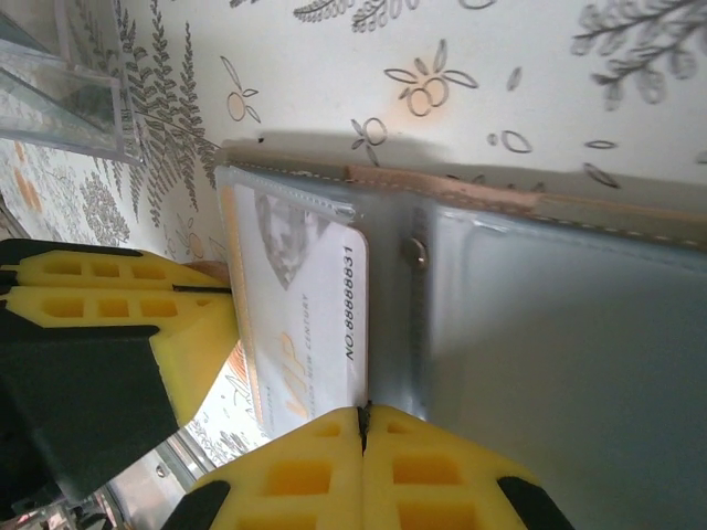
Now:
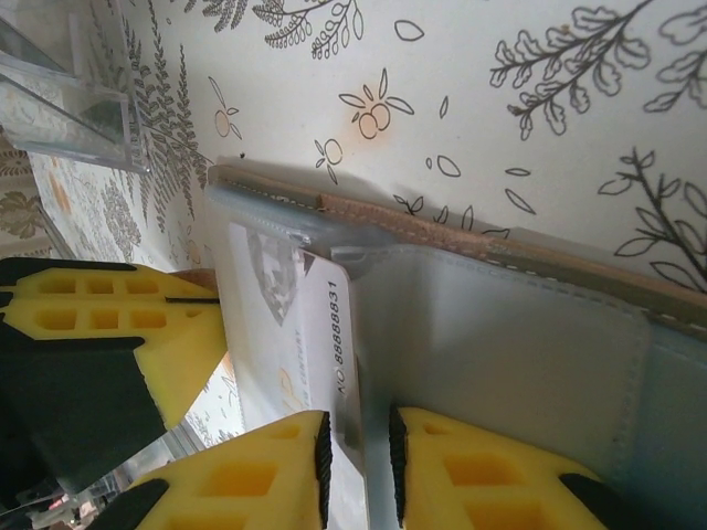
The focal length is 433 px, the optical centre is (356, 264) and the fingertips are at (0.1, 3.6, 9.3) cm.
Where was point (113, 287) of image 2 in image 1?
[119, 273]
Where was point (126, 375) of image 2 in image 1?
[139, 366]
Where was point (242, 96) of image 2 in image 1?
[262, 76]
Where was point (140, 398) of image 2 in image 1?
[154, 391]
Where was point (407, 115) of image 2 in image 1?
[468, 89]
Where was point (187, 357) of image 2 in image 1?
[201, 347]
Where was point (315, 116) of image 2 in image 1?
[353, 94]
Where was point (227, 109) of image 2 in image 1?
[242, 91]
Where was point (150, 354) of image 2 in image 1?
[165, 343]
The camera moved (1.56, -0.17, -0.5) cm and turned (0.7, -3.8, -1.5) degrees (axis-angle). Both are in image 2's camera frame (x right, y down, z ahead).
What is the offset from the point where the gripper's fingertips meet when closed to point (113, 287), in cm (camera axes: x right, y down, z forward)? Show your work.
Same point in image 1: (119, 273)
Lens distortion: small
With the camera's turn undone = (119, 273) rotated by (-0.7, 3.8, 1.5) degrees = (155, 272)
Shift in x = 155 - 113 = 42 px
Pixels from centre = 155 - 356 = -201 px
Depth = (focal length * move right - pixels from centre * move ahead) / shift = (433 * 1.56 - (-201) * (-0.5)) / 42 = (675.48 - 100.5) / 42 = 574.98 / 42 = 13.7 cm
Right of the camera = (x - centre x) * depth / focal length = (113 - 356) * 13.7 / 433 = -7.7 cm
Down from the camera = (y - centre y) * depth / focal length = (287 - 264) * 13.7 / 433 = 0.7 cm
From the fingertips = (right, down, depth) - fingertips = (-7.7, 0.7, 13.7) - (0.1, 3.6, 9.3) = (-7.8, -2.9, 4.4) cm
If I closed now, would that point be between the fingertips? no
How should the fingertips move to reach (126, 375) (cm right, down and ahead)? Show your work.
Same point in image 1: (139, 366)
Lens distortion: small
With the camera's turn undone = (139, 366) rotated by (-0.7, 3.8, 1.5) degrees = (171, 363)
Shift in x = 171 - 126 = 45 px
Pixels from centre = 171 - 356 = -185 px
Depth = (focal length * move right - pixels from centre * move ahead) / shift = (433 * 1.56 - (-185) * (-0.5)) / 45 = (675.48 - 92.5) / 45 = 582.98 / 45 = 13.0 cm
Right of the camera = (x - centre x) * depth / focal length = (126 - 356) * 13.0 / 433 = -6.9 cm
Down from the camera = (y - centre y) * depth / focal length = (375 - 264) * 13.0 / 433 = 3.3 cm
From the fingertips = (right, down, depth) - fingertips = (-6.9, 3.3, 13.0) - (0.1, 3.6, 9.3) = (-7.0, -0.3, 3.7) cm
If I closed now, would that point be between the fingertips? no
